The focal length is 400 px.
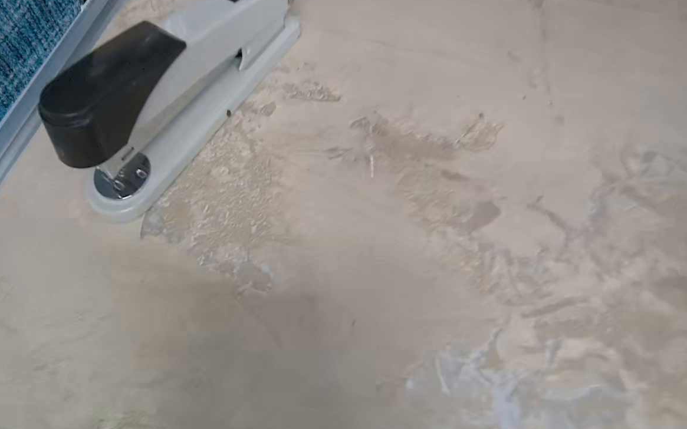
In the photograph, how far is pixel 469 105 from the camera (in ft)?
0.74

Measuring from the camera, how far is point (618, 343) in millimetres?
173

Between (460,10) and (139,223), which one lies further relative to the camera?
(460,10)

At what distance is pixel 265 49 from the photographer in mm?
222

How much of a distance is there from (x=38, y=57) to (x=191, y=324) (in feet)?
0.83

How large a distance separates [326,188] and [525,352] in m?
0.11

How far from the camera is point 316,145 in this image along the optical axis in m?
0.21

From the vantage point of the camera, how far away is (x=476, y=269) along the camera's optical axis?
0.600 ft

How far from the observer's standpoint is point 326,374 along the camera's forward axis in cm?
15.7

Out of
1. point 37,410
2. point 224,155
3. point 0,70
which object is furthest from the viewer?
point 0,70

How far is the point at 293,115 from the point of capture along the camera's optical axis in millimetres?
215

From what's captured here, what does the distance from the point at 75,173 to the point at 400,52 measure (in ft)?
0.63

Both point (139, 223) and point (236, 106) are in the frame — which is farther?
point (236, 106)

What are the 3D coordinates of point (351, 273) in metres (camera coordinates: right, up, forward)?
(0.002, -0.025, 0.177)

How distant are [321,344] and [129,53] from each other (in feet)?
0.46

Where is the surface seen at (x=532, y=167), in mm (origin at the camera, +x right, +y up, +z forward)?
(88, 20, 209)

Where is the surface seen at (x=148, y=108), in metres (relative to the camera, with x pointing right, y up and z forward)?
(-0.084, 0.042, 0.162)

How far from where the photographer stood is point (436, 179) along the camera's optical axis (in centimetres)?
20.2

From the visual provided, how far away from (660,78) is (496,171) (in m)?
0.10

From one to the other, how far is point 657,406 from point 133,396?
200 millimetres

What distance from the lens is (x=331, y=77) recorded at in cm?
22.8

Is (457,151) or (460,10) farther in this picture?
(460,10)

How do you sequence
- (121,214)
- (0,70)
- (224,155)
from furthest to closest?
(0,70)
(224,155)
(121,214)
